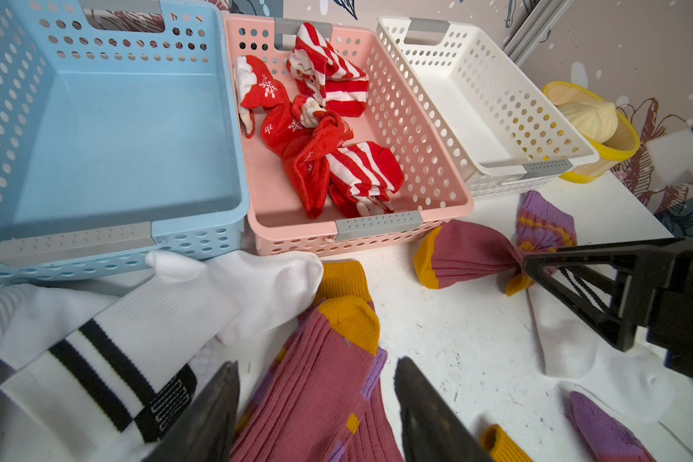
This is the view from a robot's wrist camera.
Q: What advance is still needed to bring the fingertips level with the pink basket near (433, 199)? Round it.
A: ~21 centimetres
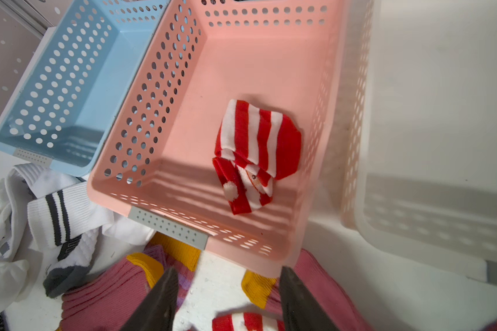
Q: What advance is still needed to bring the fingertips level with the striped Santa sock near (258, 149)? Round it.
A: ~13 centimetres
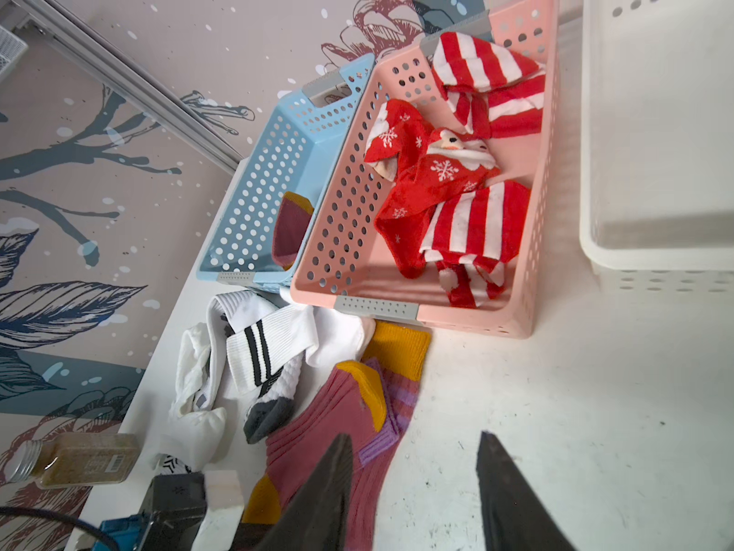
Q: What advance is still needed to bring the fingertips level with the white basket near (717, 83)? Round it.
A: ~22 centimetres
